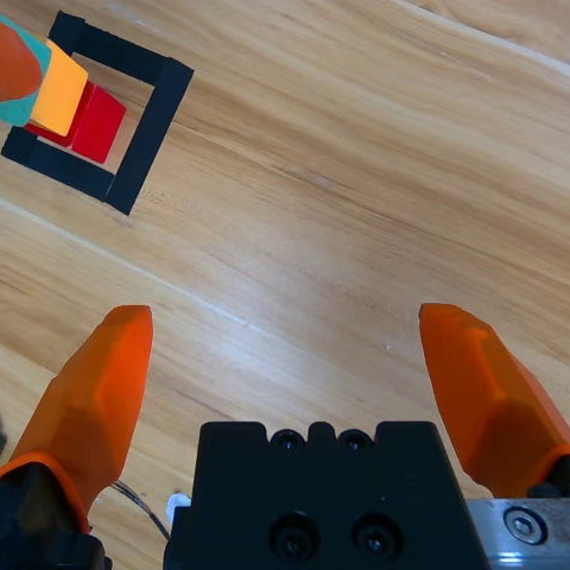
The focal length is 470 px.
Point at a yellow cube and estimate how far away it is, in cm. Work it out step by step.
Pixel: (63, 83)
Edge pixels: (52, 130), (67, 56)
Span in the image = √((67 − 52)² + (130 − 56)²) = 76 px
Actual span ≈ 3.9 cm
Distance from the camera = focal length × actual span / span in the image = 470 × 3.9 / 76 = 24.1 cm
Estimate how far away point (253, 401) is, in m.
0.300
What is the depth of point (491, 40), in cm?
27.1
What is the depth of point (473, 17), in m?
0.272
